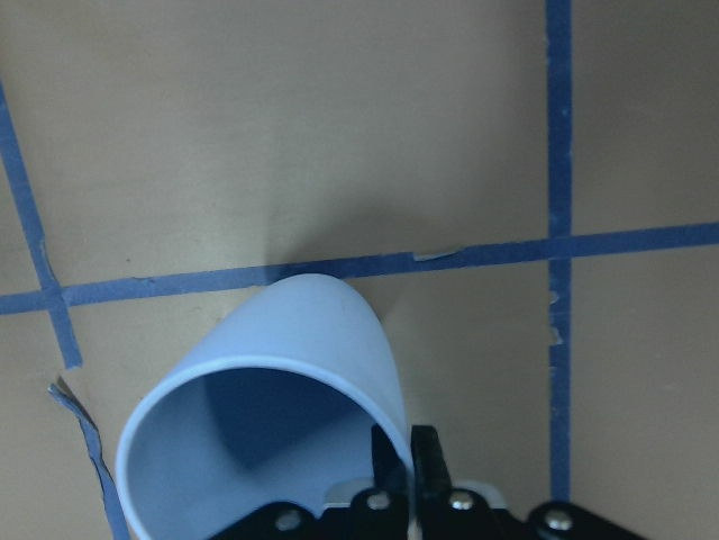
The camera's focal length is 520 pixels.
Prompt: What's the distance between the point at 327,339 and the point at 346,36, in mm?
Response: 145

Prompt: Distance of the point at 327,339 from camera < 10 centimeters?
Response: no

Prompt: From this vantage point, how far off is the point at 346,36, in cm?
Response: 23.4

